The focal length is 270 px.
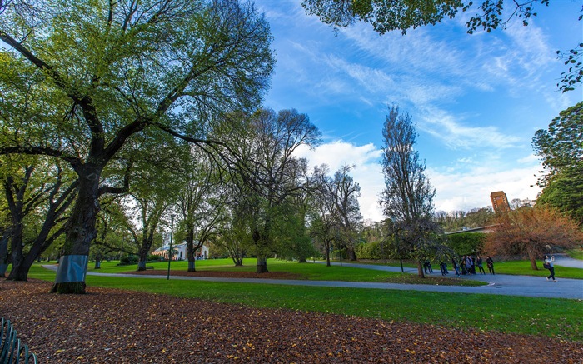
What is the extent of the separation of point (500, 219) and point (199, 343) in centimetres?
2709

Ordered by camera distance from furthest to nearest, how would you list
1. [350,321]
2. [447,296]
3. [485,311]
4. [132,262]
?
[132,262], [447,296], [485,311], [350,321]

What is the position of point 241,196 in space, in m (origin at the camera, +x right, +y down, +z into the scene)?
(-1.97, 0.55, 10.35)

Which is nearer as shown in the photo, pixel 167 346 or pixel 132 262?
pixel 167 346

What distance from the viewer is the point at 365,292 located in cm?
1157

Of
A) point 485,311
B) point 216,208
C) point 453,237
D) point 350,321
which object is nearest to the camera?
point 350,321

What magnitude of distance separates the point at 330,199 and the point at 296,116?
33.8ft

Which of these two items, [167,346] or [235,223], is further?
[235,223]

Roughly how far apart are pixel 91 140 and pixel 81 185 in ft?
6.53

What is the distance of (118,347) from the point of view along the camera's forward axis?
452 cm

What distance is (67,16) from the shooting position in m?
8.68

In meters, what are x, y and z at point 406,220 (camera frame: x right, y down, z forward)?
(7.07, 2.35, 16.27)

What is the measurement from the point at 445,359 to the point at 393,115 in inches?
654

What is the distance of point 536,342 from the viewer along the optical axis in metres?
5.33

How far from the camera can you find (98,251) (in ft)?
124

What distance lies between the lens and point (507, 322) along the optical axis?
674 cm

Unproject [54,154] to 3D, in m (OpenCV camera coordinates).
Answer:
(-8.82, -1.02, 9.88)

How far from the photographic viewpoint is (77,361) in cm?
396

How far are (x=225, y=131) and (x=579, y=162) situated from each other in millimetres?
13733

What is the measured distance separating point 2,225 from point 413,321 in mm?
27344

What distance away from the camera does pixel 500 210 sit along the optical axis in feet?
80.1

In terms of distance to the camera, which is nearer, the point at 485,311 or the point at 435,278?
the point at 485,311

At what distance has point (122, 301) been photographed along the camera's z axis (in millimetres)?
8719
